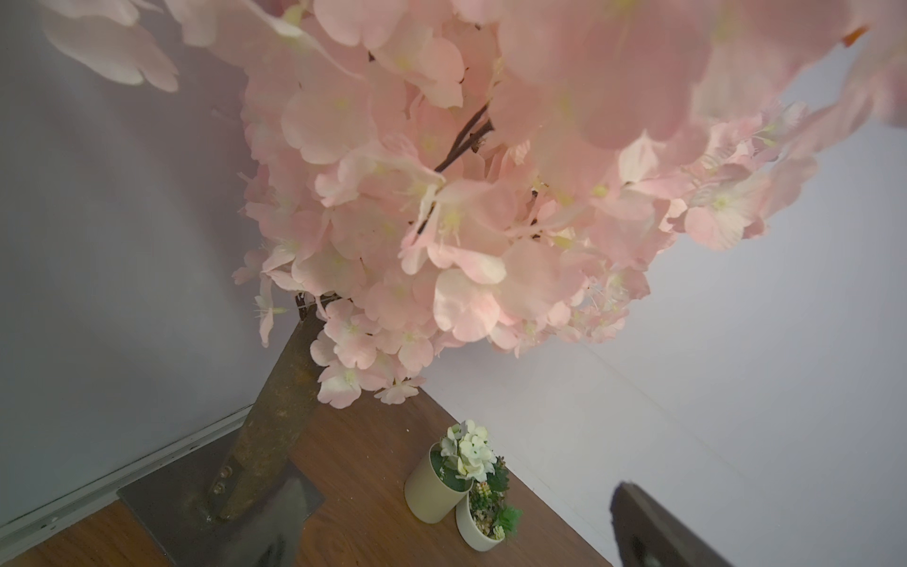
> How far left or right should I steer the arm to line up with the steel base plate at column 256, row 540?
0.04 m to the left
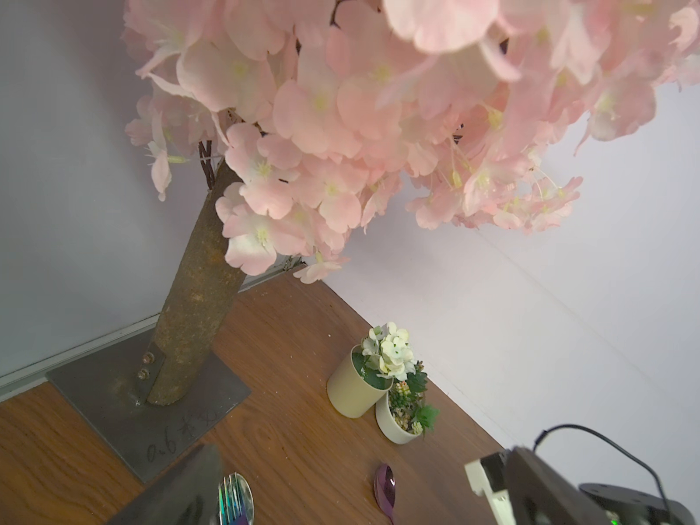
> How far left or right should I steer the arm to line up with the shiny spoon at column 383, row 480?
0.03 m to the right
